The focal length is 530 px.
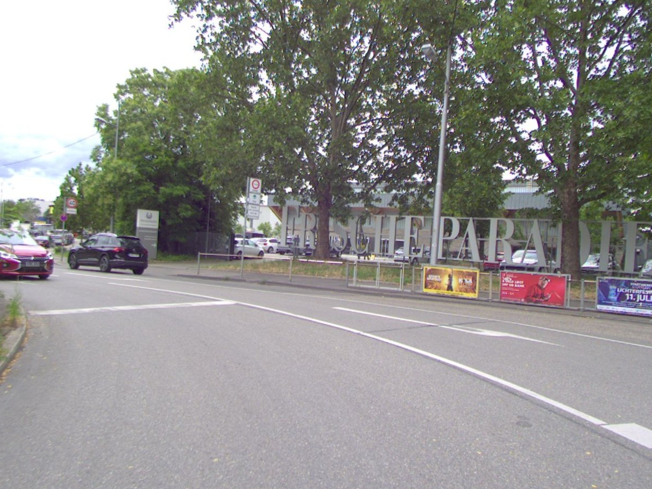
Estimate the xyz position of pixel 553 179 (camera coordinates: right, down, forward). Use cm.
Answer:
(882, -243, 2132)

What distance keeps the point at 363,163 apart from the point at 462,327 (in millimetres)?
16644

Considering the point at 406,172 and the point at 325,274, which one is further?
the point at 406,172

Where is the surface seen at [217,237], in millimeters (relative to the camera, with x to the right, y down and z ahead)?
(-8095, -496, 39425)

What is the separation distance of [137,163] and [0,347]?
29.9 m

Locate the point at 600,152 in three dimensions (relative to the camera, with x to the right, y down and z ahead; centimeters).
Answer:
(876, -283, 1762)

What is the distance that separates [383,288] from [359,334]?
10.9 m

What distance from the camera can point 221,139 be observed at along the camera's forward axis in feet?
83.7

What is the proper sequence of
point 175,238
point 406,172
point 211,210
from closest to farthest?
point 406,172 → point 175,238 → point 211,210

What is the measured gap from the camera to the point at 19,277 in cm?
1562

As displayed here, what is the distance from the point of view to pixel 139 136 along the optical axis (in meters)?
33.3

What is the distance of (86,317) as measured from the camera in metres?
8.78

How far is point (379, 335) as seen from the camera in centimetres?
819

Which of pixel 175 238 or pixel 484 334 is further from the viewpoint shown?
pixel 175 238

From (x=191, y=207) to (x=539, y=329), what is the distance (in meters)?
31.2

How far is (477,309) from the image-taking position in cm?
1395

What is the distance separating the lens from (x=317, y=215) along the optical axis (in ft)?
107

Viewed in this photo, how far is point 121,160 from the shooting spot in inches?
1260

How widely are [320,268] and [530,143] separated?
34.0 ft

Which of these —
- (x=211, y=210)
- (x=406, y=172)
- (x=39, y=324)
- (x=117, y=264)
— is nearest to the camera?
(x=39, y=324)

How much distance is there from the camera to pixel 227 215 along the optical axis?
129 feet

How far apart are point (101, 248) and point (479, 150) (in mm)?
15570

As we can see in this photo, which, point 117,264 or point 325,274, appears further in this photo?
point 325,274
